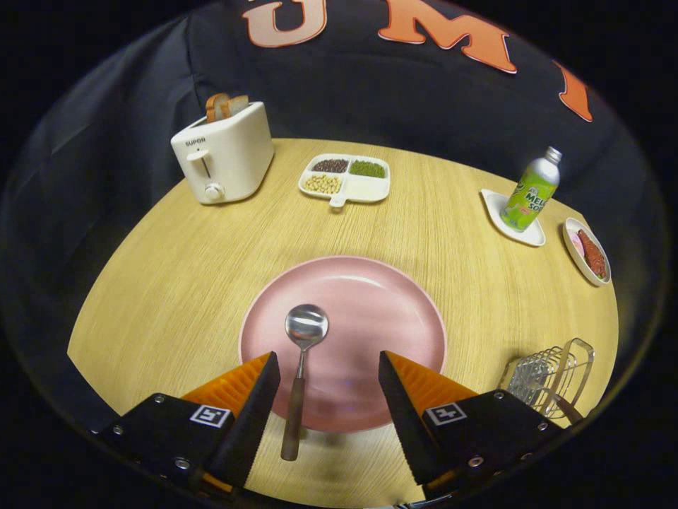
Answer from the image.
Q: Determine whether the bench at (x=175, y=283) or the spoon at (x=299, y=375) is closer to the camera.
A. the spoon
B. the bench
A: A
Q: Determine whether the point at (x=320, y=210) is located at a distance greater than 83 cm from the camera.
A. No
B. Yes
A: A
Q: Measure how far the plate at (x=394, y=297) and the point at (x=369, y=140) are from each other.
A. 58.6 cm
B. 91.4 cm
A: A
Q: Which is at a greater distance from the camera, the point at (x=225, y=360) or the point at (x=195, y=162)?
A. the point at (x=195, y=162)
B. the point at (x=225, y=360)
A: A
